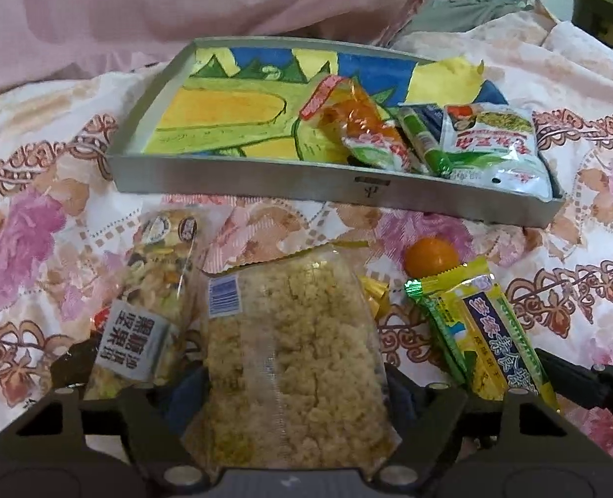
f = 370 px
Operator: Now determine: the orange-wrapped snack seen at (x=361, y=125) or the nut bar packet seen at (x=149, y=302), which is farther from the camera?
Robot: The orange-wrapped snack.
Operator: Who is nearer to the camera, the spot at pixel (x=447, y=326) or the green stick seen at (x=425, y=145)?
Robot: The spot at pixel (x=447, y=326).
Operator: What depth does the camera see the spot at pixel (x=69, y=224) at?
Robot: About 20.1cm.
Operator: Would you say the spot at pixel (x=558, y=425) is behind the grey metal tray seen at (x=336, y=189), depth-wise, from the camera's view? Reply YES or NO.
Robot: NO.
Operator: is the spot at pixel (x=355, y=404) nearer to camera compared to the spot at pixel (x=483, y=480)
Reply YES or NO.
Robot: NO.
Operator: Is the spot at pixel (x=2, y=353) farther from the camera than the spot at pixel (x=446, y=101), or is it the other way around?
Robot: The spot at pixel (x=446, y=101).
